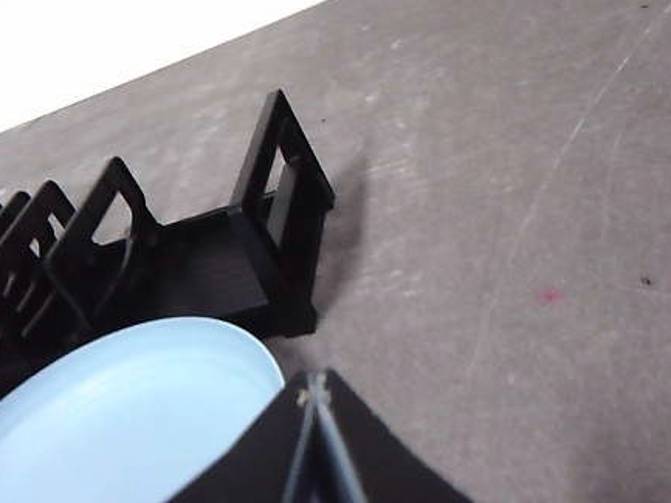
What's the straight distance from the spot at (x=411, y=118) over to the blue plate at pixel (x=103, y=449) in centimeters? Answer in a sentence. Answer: From the spot at (x=411, y=118) to the blue plate at pixel (x=103, y=449) it is 28.6 cm.
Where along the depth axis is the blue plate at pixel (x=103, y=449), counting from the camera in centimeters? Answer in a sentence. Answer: The camera is separated from the blue plate at pixel (x=103, y=449) by 32.5 cm.
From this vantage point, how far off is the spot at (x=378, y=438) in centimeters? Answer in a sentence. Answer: Looking through the camera, the spot at (x=378, y=438) is about 10.1 cm away.
